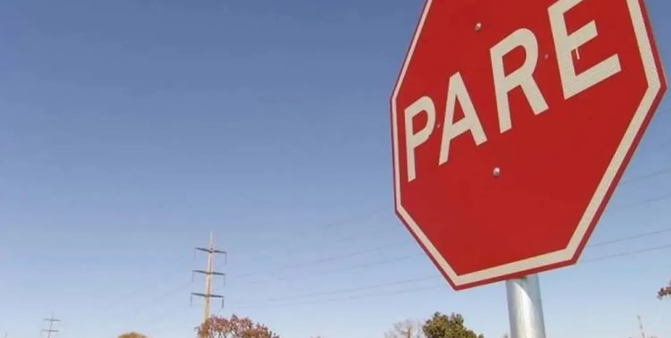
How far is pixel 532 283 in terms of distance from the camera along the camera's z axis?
4.26ft

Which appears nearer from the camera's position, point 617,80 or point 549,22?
point 617,80

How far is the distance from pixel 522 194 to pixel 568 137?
19cm

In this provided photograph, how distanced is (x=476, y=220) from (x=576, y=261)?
1.19 feet

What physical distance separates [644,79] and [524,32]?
444 millimetres

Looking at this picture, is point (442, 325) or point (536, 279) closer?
point (536, 279)

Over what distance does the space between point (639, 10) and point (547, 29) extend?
262 mm

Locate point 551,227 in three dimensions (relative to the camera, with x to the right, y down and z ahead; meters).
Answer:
(0.51, 0.14, 1.23)

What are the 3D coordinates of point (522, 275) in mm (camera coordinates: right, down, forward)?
(466, 265, 1288)

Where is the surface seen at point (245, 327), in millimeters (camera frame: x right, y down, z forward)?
(-6106, 10742, 35062)

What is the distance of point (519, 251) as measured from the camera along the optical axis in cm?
131

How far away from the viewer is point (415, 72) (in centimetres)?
195

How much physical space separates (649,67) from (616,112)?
110mm

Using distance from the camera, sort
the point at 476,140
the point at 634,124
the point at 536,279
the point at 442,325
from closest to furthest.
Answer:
the point at 634,124
the point at 536,279
the point at 476,140
the point at 442,325

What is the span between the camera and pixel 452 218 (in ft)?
5.11

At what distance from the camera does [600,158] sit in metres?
1.14

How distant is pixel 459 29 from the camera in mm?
1748

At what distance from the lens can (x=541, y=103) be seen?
1340 millimetres

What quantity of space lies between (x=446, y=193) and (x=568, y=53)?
541mm

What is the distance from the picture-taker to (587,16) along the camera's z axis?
127 cm

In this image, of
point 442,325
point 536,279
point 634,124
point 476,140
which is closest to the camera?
point 634,124

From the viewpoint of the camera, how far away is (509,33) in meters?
1.52

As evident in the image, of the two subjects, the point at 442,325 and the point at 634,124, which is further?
the point at 442,325
